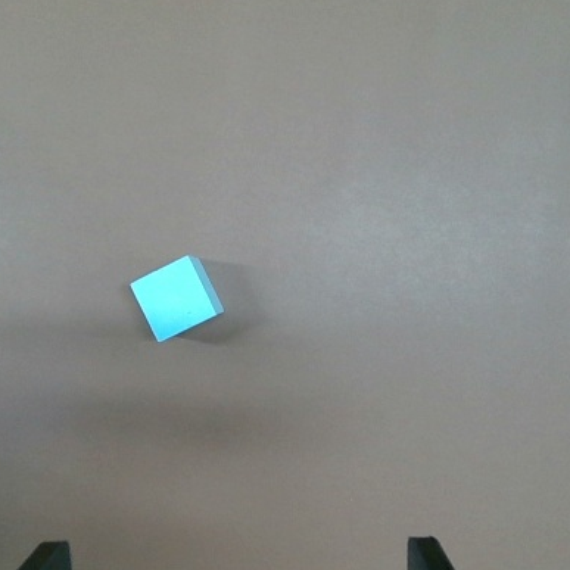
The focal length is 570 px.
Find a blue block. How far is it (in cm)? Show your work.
Pixel: (176, 295)
Endpoints: (145, 313), (210, 281)
Size in pixels = sqrt((210 - 145)**2 + (313 - 281)**2) = 72 px
True size ~ 6.4 cm
Distance = focal length * true size / size in pixels = 570 * 6.4 / 72 = 50.7 cm
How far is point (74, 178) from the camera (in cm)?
56.4
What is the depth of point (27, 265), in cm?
57.4
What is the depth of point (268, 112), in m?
0.55
